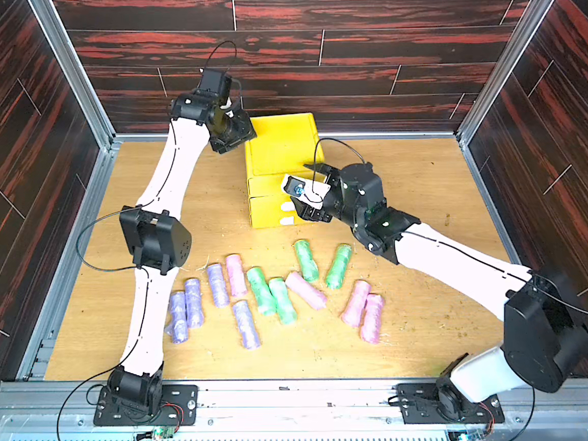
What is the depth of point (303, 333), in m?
0.85
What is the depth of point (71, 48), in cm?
100.6
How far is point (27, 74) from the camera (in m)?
0.86
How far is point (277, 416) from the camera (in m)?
0.74
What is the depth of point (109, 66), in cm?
105.0
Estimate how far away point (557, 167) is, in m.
0.85
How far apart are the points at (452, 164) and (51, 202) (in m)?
1.15
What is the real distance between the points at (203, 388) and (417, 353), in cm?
46.9
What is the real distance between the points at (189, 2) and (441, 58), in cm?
69.0
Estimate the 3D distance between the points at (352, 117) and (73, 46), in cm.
84.0
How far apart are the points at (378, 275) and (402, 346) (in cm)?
17.1
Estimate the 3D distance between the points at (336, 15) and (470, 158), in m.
0.68
